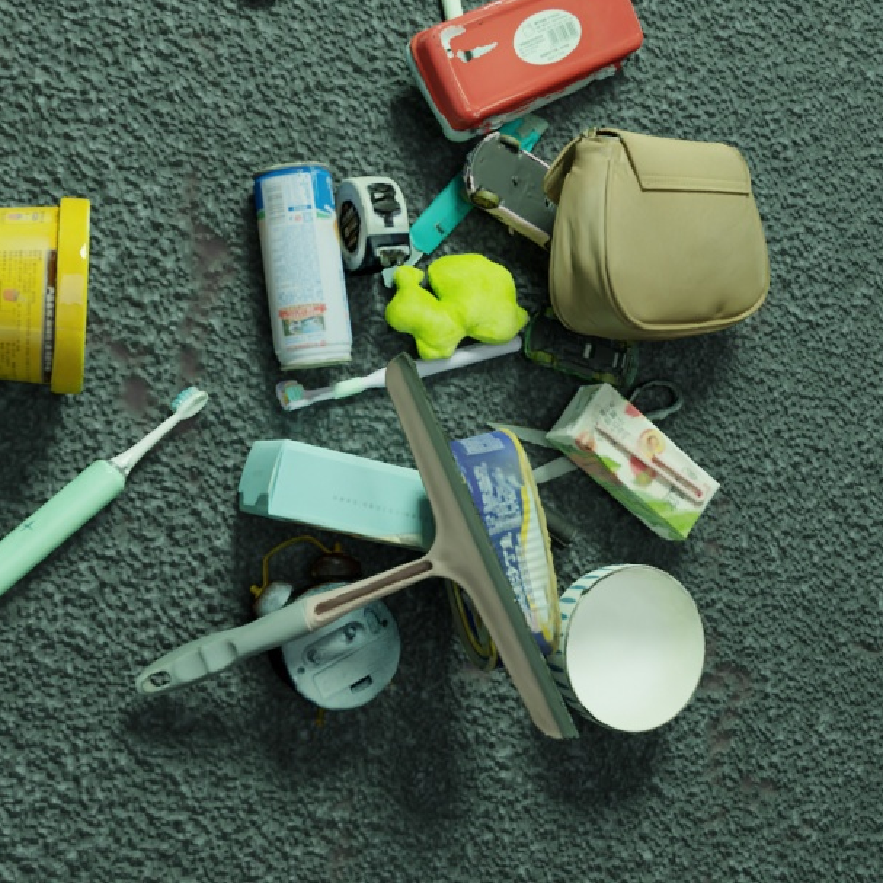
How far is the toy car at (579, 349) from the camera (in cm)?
98.4
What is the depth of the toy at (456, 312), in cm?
94.9
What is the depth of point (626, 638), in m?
0.92
